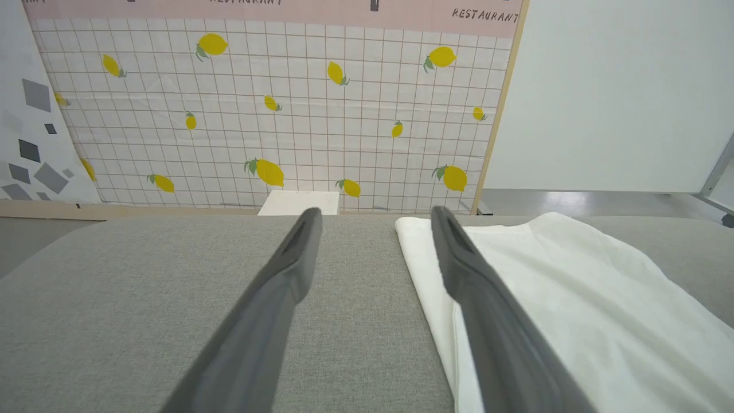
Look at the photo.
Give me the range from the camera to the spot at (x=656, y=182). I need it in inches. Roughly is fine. approx. 46 in
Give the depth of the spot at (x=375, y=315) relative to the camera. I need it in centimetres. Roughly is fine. approx. 26 cm
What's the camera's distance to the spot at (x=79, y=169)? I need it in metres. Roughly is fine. approx. 0.88 m
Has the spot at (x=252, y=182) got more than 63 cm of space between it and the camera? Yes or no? yes
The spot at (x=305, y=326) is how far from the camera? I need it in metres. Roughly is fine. approx. 0.25 m
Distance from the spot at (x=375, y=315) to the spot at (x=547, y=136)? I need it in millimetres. approx. 1095 mm
